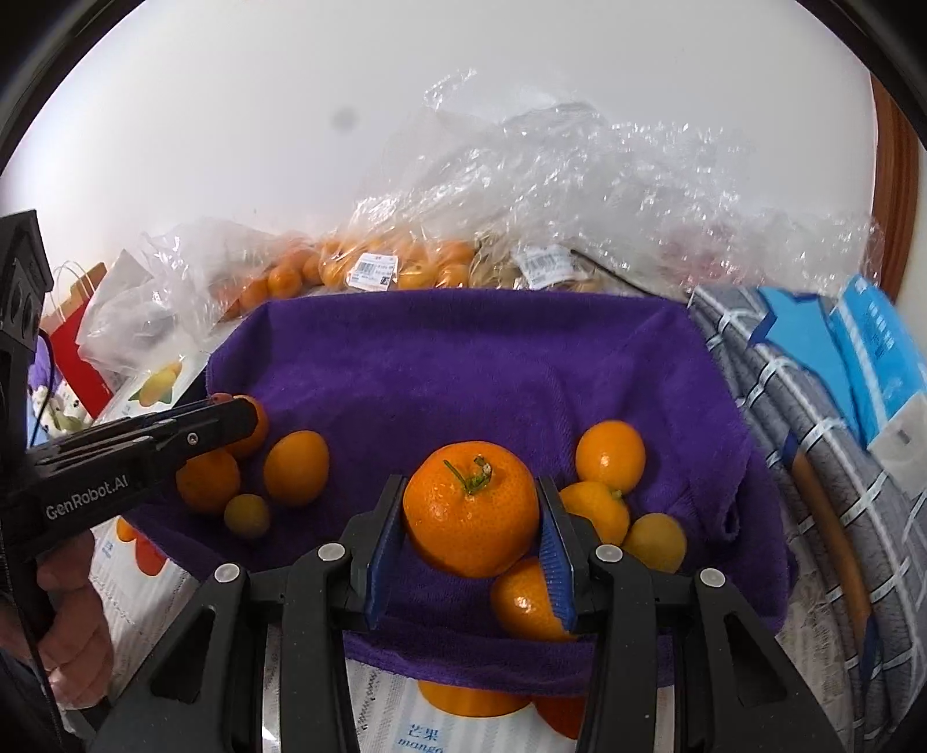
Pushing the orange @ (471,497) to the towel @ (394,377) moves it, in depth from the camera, farther
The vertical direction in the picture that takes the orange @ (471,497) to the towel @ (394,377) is up.
